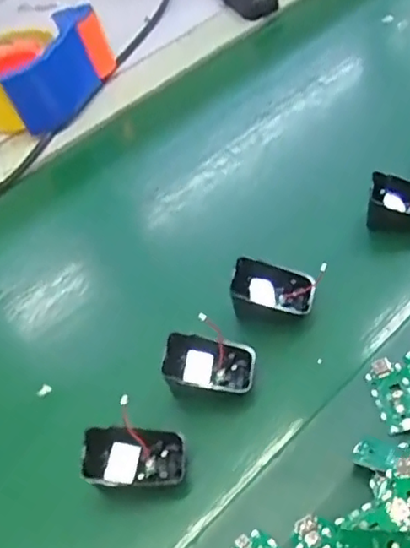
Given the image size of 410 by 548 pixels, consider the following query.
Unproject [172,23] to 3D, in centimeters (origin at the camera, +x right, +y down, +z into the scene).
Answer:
(-2.8, -31.0, 90.9)

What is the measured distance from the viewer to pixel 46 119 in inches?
28.51

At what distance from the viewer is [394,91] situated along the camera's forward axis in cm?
105.5

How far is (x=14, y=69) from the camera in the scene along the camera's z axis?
2.393ft

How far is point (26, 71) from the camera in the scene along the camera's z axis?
2.324 ft

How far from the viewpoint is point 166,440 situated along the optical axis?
0.432 m

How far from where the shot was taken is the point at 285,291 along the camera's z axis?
0.524 metres

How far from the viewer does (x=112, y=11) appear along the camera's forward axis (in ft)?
3.170

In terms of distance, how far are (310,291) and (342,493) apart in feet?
0.592

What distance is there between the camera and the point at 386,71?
1022mm

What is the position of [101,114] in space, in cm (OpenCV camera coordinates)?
(-10.3, -16.1, 75.6)

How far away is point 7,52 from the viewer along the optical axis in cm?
74.4

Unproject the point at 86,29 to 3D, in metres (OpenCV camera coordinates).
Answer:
(-0.110, -0.238, 0.736)
